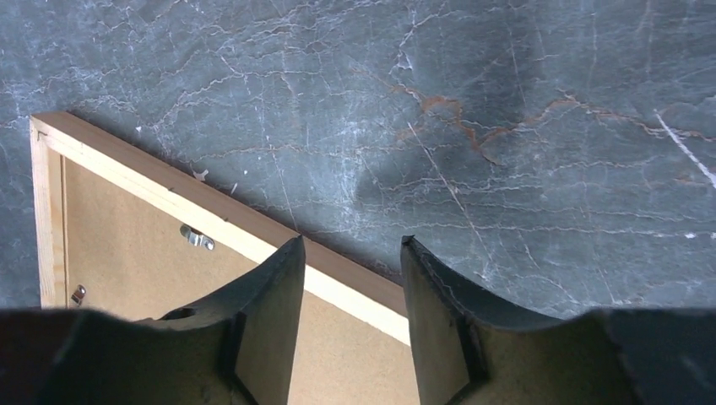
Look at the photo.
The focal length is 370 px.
Should the end effector go left or right so it's aligned with the wood strip at (46, 158)?
(A) right (B) left
B
How far in front of the tool tip does the metal clip at (195, 236) sit along the tool axis, ignoring sideways offset?
(A) 3.7cm (B) 2.5cm (C) 5.2cm (D) 1.8cm
A
In the approach direction, what's the distance between the fingertips and the wood strip at (46, 158)?
(A) 4.1cm (B) 2.2cm (C) 7.7cm (D) 14.5cm
C
How far to the left or right of where the gripper is pointing is the metal clip at (195, 236)?
(A) right 9.1cm (B) left 9.1cm
B
